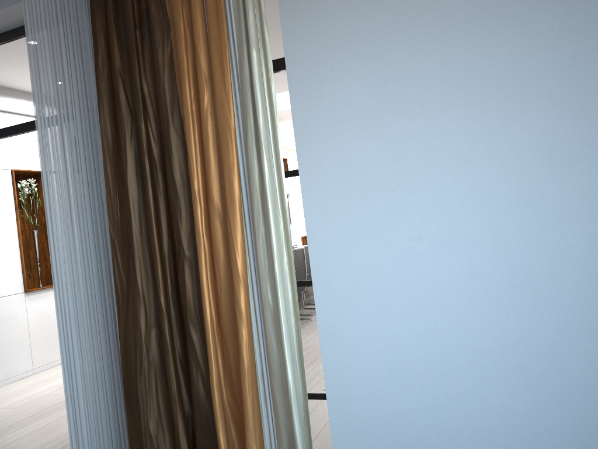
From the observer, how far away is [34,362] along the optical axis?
602 centimetres

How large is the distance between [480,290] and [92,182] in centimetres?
184

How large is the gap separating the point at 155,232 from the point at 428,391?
1291 millimetres

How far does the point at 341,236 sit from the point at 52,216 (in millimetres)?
1503

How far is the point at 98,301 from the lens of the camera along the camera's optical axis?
98.6 inches

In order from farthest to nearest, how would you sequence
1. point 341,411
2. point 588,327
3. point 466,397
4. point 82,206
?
point 82,206, point 341,411, point 466,397, point 588,327

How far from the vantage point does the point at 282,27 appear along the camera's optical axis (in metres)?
2.17

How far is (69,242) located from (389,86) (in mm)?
1719

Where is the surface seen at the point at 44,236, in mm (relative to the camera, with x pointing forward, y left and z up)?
(6512, 3199, -321)

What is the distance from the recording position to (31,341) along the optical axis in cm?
601

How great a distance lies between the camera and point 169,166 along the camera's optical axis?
7.40 feet

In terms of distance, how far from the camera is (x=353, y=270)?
2084 mm

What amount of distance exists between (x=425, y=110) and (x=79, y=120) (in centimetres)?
165

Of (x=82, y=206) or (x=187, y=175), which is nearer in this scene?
(x=187, y=175)

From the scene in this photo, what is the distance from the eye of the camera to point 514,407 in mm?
1875

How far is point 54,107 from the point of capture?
259 centimetres

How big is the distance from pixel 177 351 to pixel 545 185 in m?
1.64

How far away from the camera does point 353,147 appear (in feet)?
6.80

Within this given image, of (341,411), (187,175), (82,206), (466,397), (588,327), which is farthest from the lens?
(82,206)

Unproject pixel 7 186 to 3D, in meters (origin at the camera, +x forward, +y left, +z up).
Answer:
(5.96, 3.36, 0.28)

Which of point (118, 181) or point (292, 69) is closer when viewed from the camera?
point (292, 69)

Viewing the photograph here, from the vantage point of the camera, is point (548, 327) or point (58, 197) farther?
point (58, 197)

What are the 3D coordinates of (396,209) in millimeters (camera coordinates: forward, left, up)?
(2013, -380, 7)
